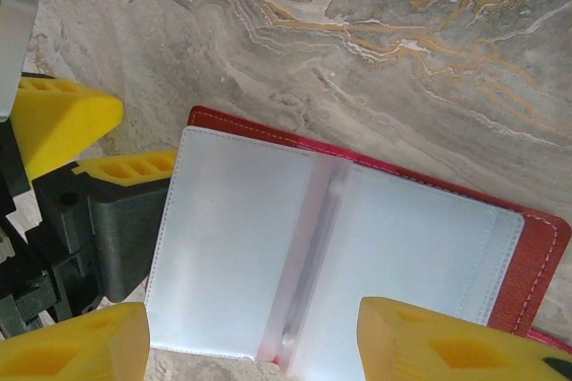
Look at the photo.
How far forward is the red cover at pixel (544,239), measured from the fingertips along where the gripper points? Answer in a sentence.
Counting only the direction the gripper points, the red cover at pixel (544,239) is ahead of the jaw tips by 4.3 centimetres.
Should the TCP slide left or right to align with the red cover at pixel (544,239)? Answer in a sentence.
Relative to the gripper, the red cover at pixel (544,239) is on the right.
